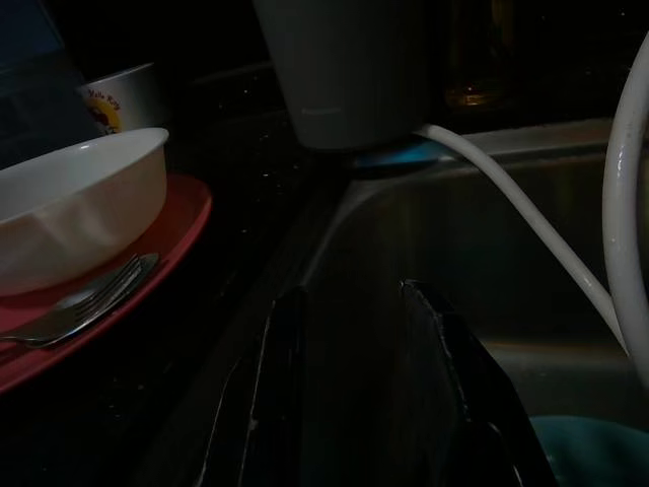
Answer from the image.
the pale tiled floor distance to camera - No pale tiled floor in this image
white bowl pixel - (75, 204)
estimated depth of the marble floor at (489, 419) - Marble floor not visible
